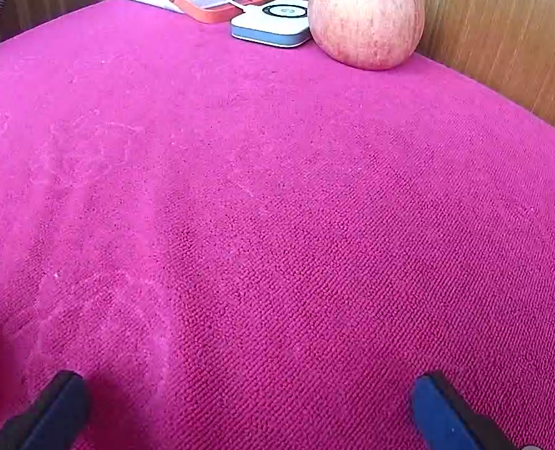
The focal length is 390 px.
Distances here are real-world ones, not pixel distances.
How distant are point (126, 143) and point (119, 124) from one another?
0.067ft

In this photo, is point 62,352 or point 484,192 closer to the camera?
point 62,352

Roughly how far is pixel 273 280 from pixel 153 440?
0.067m

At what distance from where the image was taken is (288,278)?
0.134 m

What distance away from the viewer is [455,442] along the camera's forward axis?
0.077 metres

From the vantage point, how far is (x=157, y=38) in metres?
0.278

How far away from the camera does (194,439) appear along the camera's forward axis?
9.6cm

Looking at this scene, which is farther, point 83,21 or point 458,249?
point 83,21

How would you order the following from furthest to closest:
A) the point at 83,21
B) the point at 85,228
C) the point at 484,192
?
1. the point at 83,21
2. the point at 484,192
3. the point at 85,228

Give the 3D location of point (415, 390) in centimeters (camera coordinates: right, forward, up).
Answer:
(4.2, 10.3, -4.8)

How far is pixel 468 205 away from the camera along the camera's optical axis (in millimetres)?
165

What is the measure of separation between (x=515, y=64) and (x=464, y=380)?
251 millimetres

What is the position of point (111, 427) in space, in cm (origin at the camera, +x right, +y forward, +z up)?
(-4.8, 9.5, -5.9)

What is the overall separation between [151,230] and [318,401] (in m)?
0.089

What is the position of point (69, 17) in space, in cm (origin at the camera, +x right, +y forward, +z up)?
(-22.3, 34.0, 23.9)

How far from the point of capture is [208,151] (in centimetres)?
17.8

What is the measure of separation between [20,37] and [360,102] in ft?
1.165

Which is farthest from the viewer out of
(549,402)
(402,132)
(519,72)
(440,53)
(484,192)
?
(440,53)

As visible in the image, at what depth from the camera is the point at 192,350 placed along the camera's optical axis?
4.49 inches

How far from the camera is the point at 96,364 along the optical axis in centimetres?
10.7

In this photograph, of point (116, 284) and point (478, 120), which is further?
point (478, 120)

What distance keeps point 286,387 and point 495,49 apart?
28.7 centimetres

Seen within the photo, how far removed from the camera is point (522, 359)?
0.380ft
